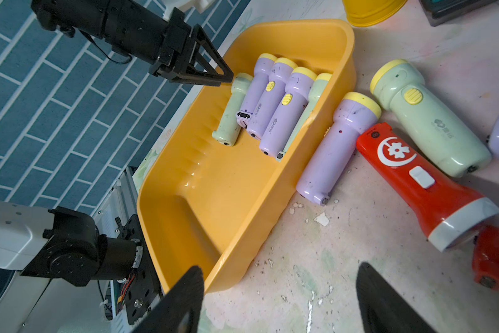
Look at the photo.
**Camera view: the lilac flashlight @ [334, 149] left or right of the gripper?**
right

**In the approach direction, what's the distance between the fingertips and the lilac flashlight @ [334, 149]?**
~144 millimetres

